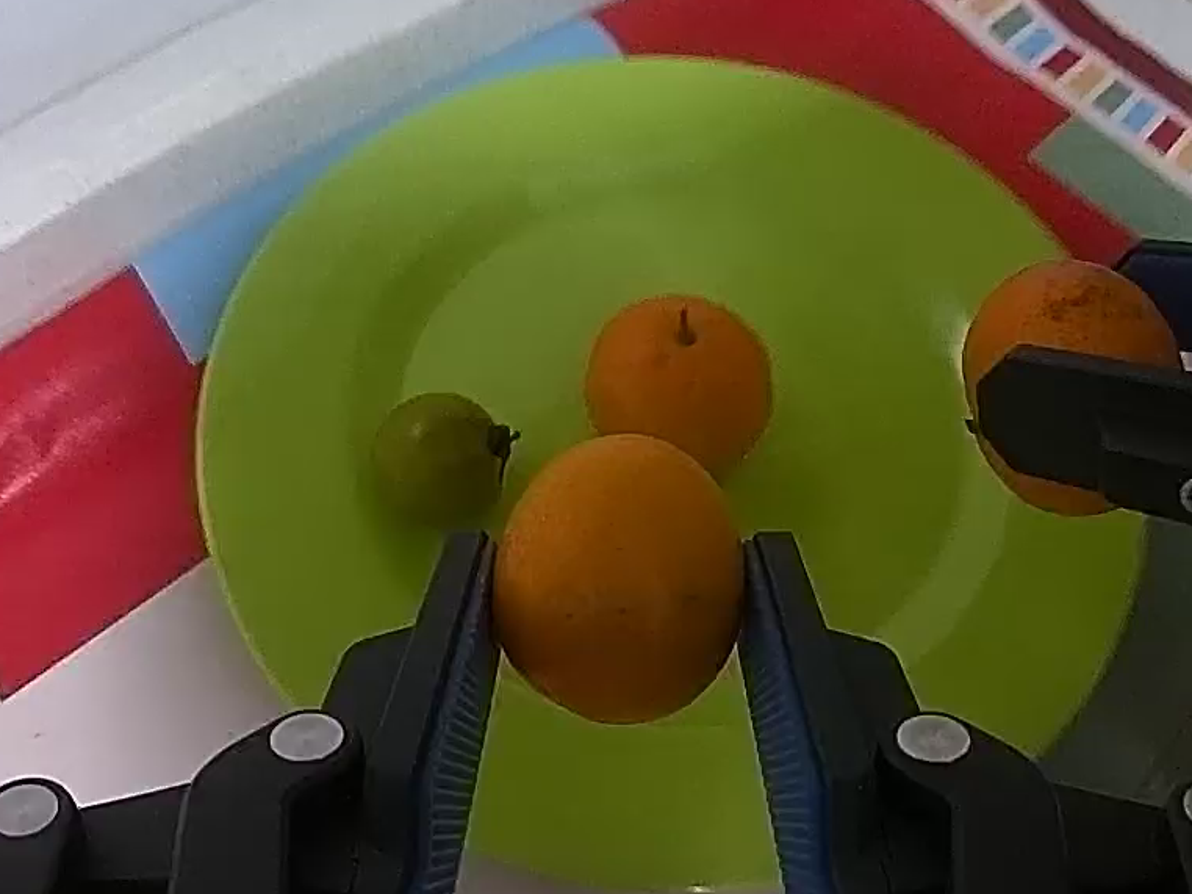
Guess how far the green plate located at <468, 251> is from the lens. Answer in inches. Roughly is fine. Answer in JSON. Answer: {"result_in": 9}
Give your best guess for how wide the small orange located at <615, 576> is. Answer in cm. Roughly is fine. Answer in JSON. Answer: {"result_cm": 3}
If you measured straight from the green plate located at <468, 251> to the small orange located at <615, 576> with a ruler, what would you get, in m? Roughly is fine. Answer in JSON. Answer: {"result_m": 0.15}
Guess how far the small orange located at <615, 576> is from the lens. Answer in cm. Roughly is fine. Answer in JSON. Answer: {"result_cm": 10}
